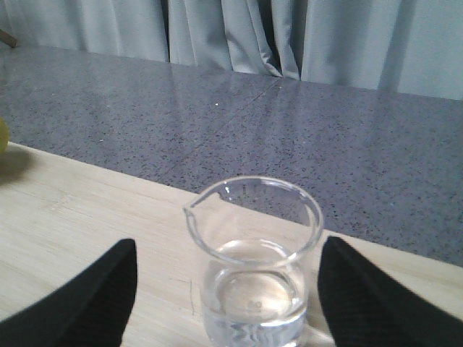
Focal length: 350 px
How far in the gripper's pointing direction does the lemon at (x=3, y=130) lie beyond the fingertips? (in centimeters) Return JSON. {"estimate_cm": 15.1}
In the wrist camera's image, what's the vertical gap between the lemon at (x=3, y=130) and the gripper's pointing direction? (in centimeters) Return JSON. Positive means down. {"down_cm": -0.5}
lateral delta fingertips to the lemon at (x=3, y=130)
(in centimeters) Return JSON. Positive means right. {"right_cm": -16.2}
